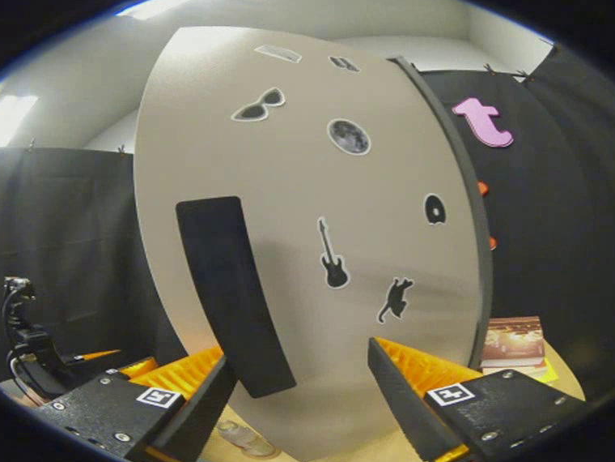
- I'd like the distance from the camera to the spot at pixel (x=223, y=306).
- Roughly 108 millimetres.
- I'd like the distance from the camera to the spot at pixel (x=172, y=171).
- Roughly 122 millimetres.
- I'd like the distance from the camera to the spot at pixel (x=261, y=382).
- Roughly 111 millimetres.
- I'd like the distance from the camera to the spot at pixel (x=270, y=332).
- Roughly 116 millimetres.
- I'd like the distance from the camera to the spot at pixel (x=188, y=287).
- Roughly 121 millimetres.
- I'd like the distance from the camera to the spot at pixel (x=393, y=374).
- Roughly 90 millimetres.
